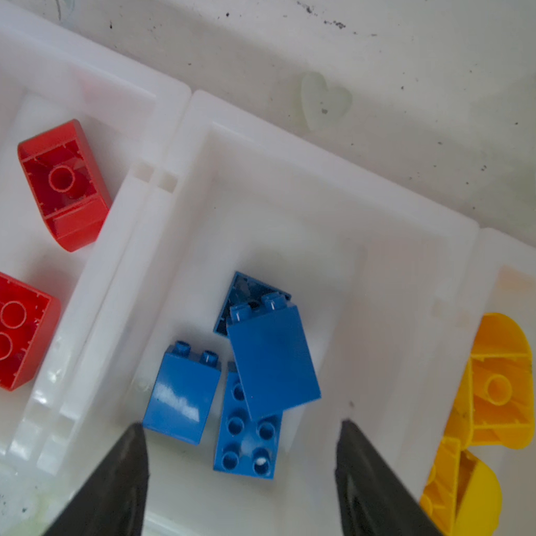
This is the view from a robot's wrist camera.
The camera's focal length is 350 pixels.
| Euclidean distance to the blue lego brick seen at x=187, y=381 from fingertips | 0.095m |
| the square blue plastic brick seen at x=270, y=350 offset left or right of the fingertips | right by 0.011m |
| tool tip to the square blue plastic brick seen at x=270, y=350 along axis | 0.051m |
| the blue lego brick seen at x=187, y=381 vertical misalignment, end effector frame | down by 0.057m |
